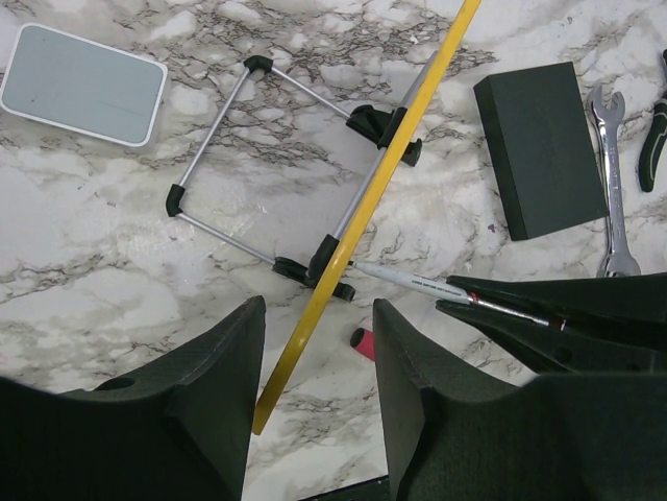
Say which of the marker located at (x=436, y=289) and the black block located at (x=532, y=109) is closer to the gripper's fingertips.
The marker — that one's closer.
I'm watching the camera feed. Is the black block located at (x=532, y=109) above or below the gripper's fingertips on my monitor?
In the image, the black block located at (x=532, y=109) is above the gripper's fingertips.
